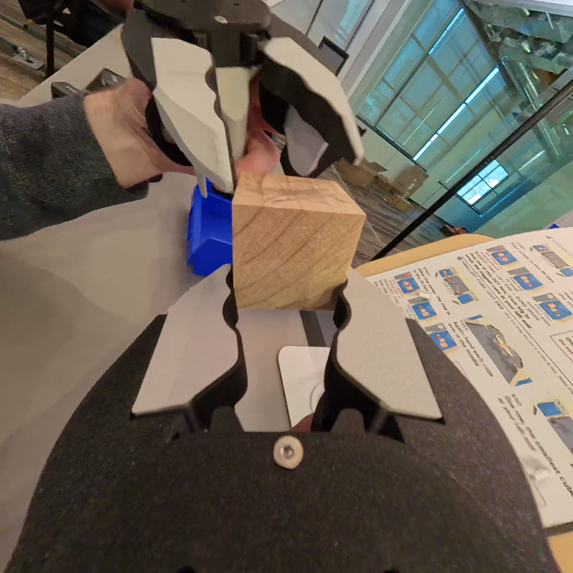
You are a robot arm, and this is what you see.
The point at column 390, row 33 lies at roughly three hundred eighty-two centimetres from the camera.
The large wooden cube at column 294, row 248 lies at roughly ten centimetres from the camera.
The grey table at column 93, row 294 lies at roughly thirty-two centimetres from the camera.
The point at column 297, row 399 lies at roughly thirty-eight centimetres from the camera.
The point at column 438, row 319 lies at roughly thirty-one centimetres from the camera.
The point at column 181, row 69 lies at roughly eleven centimetres from the camera.
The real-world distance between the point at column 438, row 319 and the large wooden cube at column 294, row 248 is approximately twenty-nine centimetres.
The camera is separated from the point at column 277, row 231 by nine centimetres.
